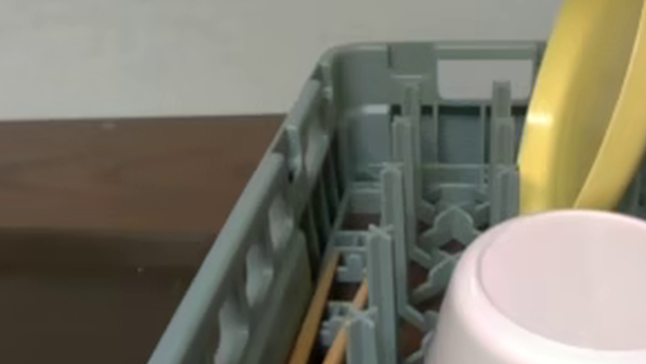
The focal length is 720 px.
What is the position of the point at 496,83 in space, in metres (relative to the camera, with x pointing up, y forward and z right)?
(0.062, 0.444, 0.109)

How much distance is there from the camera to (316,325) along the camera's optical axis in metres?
0.345

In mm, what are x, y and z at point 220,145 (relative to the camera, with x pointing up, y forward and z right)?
(28, 573, -77)

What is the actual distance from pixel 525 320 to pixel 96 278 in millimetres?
280

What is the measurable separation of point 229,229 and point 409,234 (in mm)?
158

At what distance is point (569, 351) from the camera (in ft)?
0.697

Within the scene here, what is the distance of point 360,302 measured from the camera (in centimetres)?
35.1

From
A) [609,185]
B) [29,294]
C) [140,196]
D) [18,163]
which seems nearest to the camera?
[609,185]

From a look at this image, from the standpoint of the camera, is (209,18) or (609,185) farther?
(209,18)

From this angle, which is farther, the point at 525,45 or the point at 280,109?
the point at 280,109

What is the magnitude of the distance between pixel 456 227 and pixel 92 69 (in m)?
0.361

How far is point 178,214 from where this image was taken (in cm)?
48.7

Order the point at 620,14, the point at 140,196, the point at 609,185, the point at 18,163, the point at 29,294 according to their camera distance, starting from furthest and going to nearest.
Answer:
the point at 18,163 > the point at 140,196 > the point at 29,294 > the point at 620,14 > the point at 609,185

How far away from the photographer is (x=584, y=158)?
1.252 ft

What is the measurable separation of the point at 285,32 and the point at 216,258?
14.08 inches

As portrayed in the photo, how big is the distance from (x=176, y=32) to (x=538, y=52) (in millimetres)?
302

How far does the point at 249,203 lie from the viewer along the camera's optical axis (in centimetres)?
29.5

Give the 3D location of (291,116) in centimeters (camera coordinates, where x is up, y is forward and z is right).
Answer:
(3.3, 37.2, -1.5)

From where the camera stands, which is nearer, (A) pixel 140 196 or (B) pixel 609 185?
(B) pixel 609 185

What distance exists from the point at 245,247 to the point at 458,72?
0.752ft

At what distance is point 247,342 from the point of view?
273mm

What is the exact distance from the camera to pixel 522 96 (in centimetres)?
45.0

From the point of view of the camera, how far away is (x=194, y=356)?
0.752 ft
